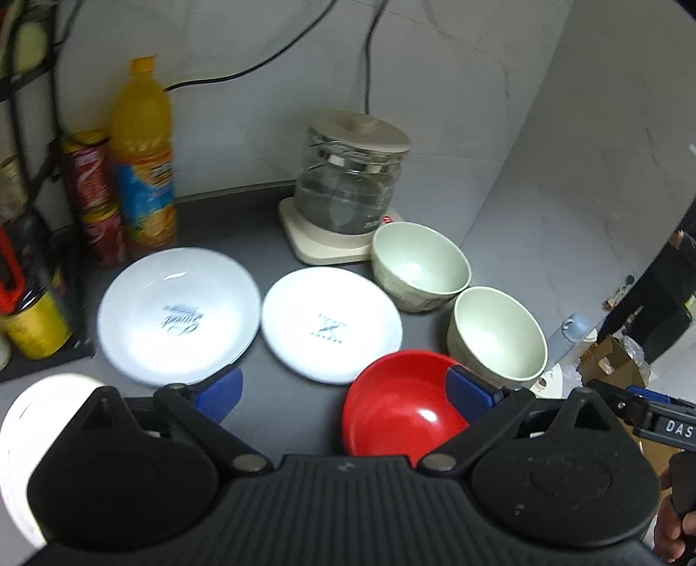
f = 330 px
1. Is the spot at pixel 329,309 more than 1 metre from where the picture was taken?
No.
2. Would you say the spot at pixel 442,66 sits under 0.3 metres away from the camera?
No.
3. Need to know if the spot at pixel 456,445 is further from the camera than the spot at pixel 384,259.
No.
